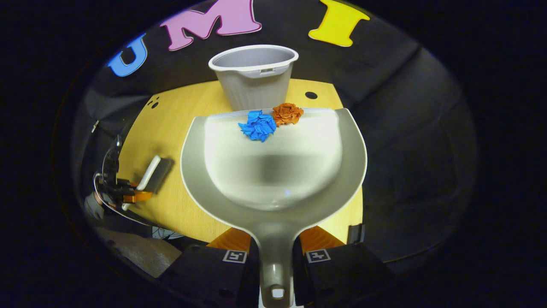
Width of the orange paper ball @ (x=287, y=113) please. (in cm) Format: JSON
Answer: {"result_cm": 4.4}
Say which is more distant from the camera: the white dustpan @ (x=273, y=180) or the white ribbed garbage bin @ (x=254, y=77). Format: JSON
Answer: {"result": "white ribbed garbage bin"}
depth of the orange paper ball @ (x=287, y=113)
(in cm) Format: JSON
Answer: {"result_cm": 17.3}
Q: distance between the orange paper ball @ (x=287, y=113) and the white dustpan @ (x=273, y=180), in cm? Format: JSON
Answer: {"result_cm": 9.9}
